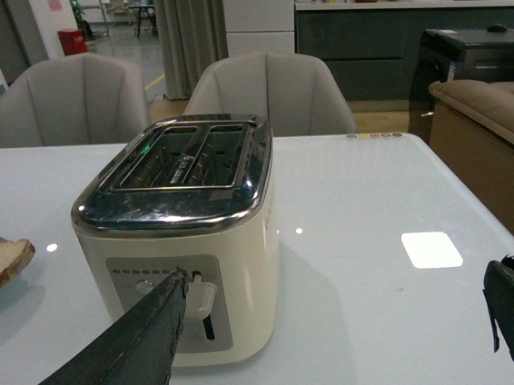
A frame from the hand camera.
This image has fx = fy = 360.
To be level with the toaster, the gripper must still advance 157 millimetres.
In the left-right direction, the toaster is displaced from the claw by 91 millimetres to the left.
